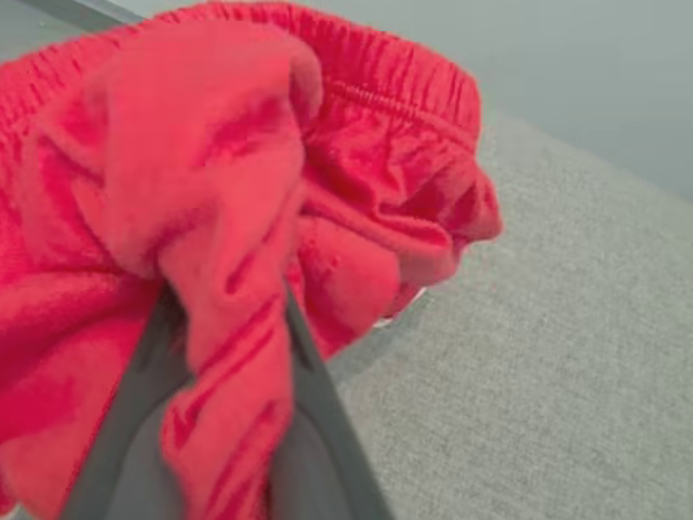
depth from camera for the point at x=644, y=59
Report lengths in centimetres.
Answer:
59.5 centimetres.
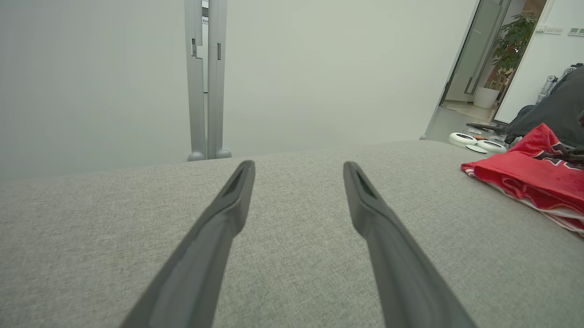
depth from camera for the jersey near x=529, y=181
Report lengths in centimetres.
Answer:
28.1 centimetres.
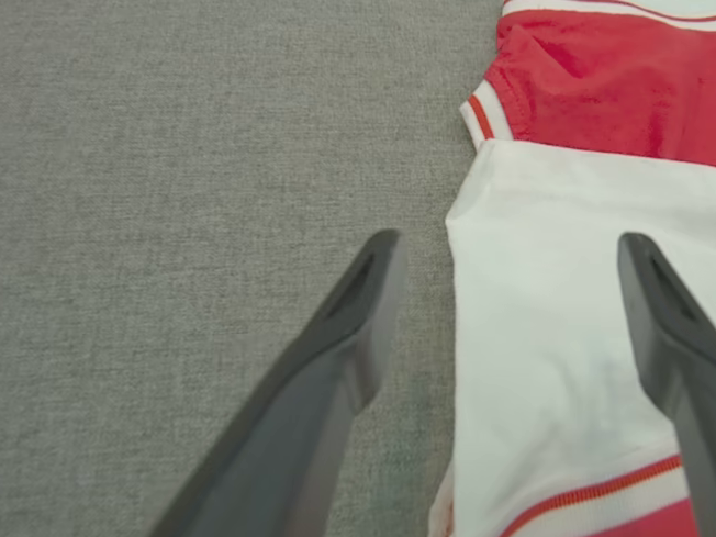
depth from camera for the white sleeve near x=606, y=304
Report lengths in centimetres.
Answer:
14.5 centimetres.
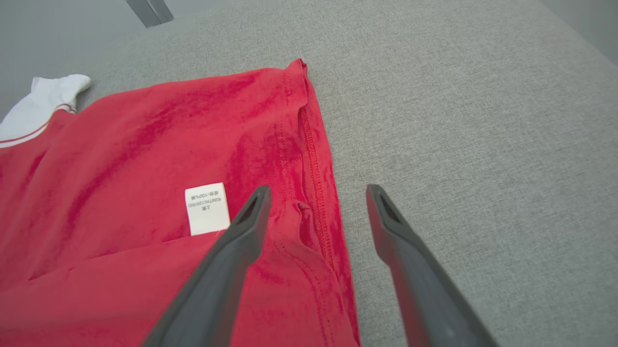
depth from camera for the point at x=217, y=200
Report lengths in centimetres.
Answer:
16.0 centimetres.
